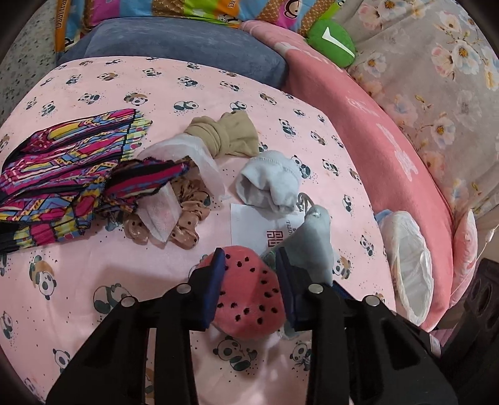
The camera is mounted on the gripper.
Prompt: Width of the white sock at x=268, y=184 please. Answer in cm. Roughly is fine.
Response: About 6 cm.

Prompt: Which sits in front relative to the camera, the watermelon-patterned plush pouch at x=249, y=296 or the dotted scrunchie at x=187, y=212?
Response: It's the watermelon-patterned plush pouch.

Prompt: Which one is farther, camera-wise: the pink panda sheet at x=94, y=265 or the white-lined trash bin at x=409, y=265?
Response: The white-lined trash bin is deeper.

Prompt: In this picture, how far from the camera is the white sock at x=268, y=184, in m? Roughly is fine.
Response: It's 0.16 m away.

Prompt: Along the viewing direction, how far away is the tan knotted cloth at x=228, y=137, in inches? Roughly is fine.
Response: Close to 7 in.

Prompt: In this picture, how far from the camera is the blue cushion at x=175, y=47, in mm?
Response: 363 mm from the camera.

